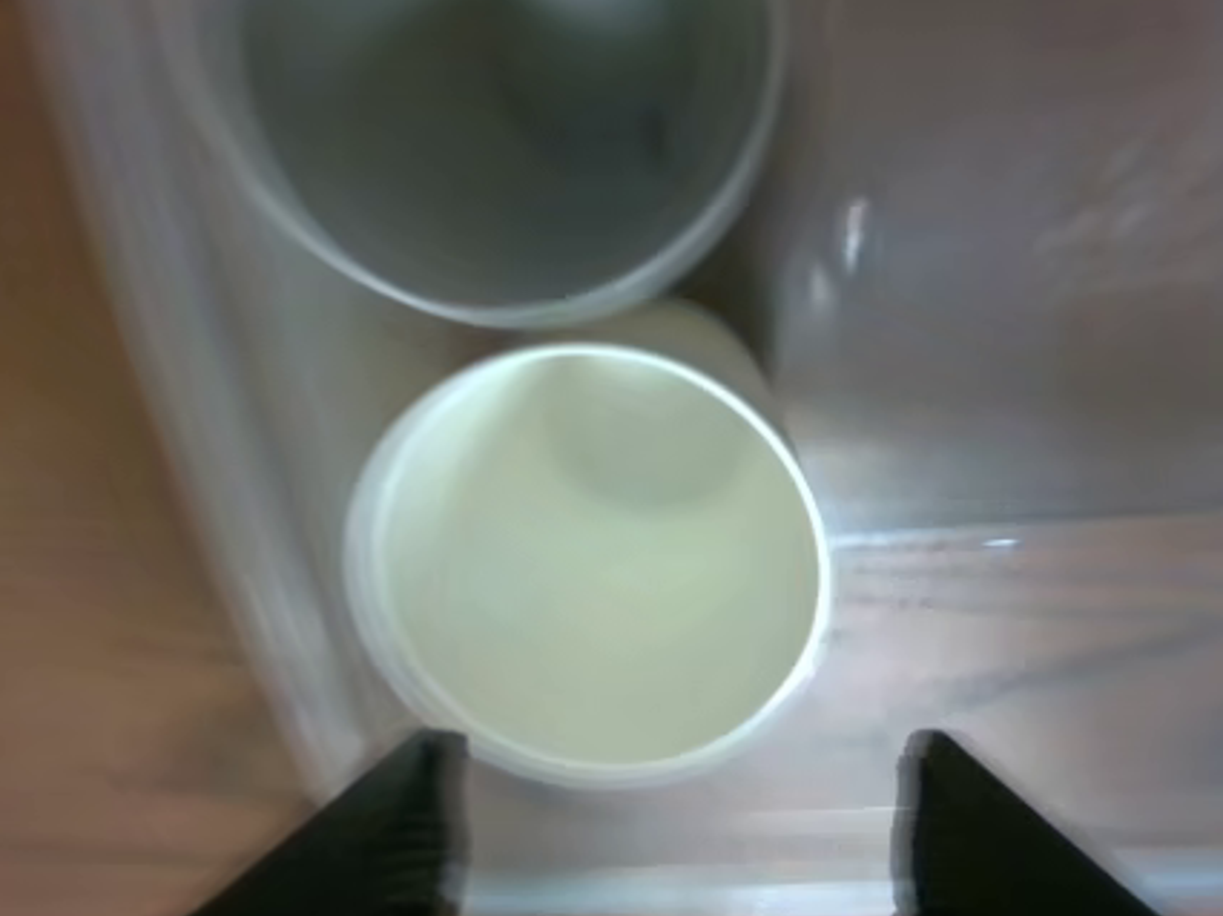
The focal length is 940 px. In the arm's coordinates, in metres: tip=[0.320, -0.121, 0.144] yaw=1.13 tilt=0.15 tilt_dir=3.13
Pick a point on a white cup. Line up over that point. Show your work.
White cup: at (552, 653)
Spot straight below the gripper: (704, 402)
Offset right in the image ≈ -0.024 m
Offset up in the image ≈ -0.027 m
Image right, in the arm's axes = (cos(yaw), sin(yaw)) = (cos(1.13), sin(1.13)) = (0.427, 0.904)
Image up, in the arm's axes = (-sin(yaw), cos(yaw)) = (-0.904, 0.427)
Move = offset right × image right + offset up × image up = -0.024 × (0.427, 0.904) + (-0.027) × (-0.904, 0.427) = (0.014, -0.033) m
Target = tip + move = (0.320, -0.121) + (0.014, -0.033) = (0.334, -0.154) m
Length of the move = √(0.014² + (-0.033)²) = 0.036 m
Lined up already (within 0.02 m)? 0.036 ≥ 0.02, so no
